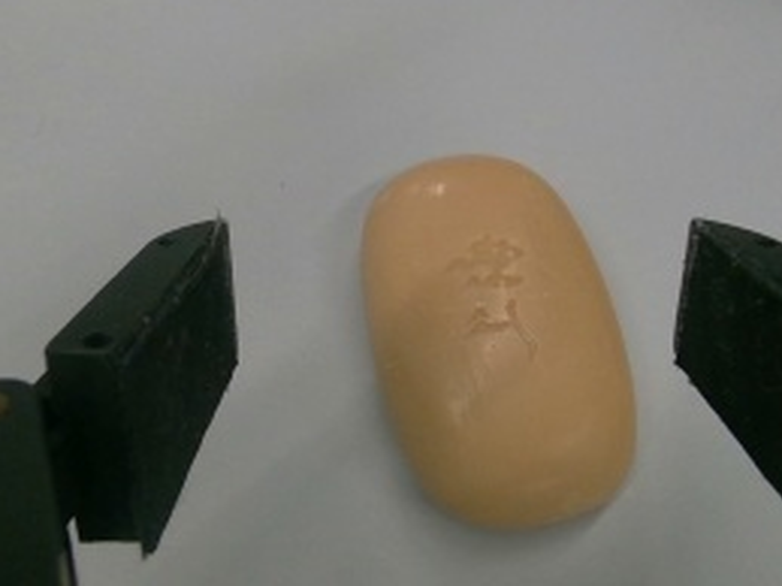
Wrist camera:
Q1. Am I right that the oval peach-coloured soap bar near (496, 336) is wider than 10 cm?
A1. no

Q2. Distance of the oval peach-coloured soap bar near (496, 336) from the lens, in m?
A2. 0.141 m

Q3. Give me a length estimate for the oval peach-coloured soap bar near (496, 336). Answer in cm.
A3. 8.6 cm

